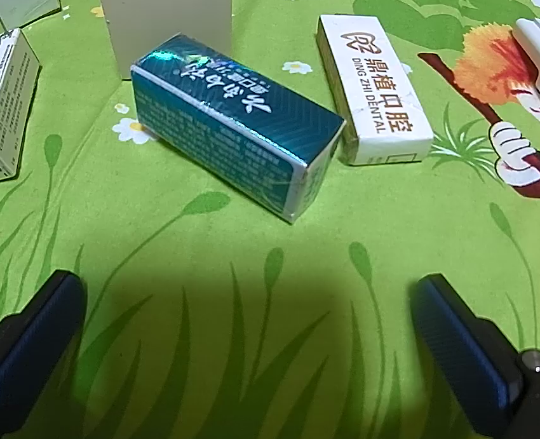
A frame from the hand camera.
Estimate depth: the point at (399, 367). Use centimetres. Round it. Roughly 11 centimetres.
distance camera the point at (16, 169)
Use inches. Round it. 5 inches from the camera.
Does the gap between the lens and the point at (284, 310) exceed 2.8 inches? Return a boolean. true
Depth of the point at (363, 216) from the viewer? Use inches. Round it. That's 5 inches.
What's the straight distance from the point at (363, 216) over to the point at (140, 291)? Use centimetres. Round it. It's about 8 centimetres.
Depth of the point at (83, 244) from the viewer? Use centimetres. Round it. Somewhere near 12 centimetres.
